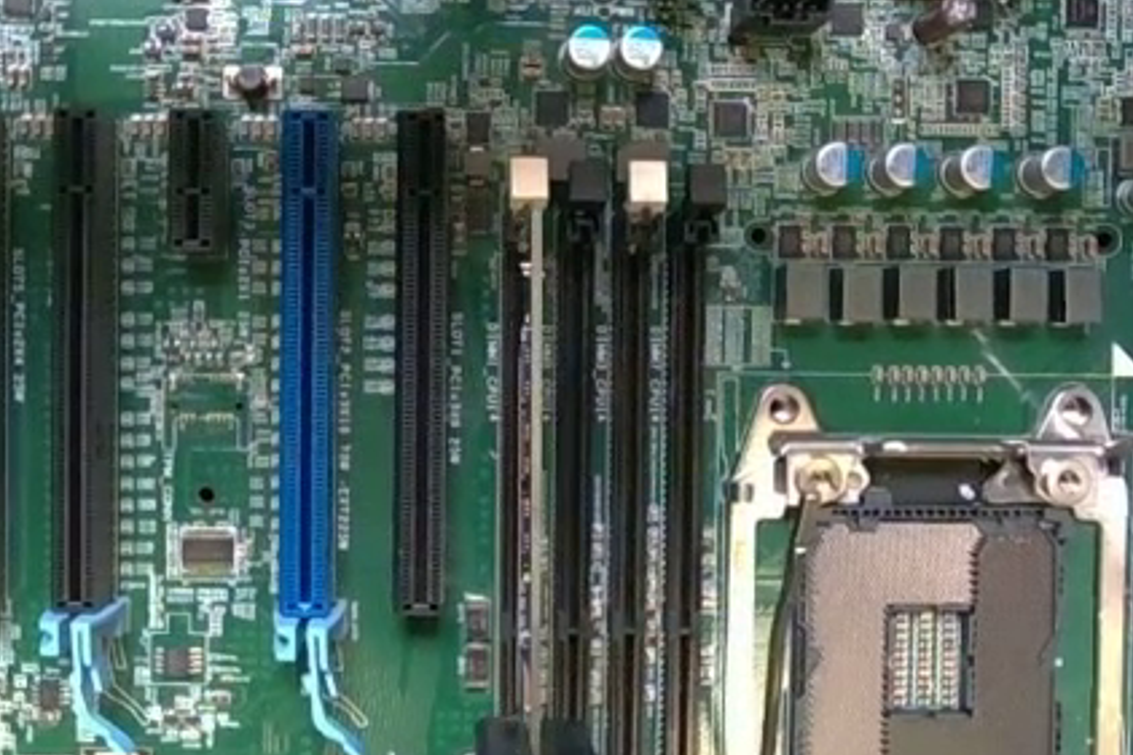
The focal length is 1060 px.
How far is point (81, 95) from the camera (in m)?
0.196
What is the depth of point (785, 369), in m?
0.198
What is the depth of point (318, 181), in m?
0.188
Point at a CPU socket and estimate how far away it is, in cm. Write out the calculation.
Position in the image: (927, 651)
Endpoints: (726, 640), (1128, 640)
Span in the image = 1128 - 726 = 402 px
Actual span ≈ 7.8 cm
Distance from the camera = focal length * actual span / span in the image = 1060 * 7.8 / 402 = 20.6 cm
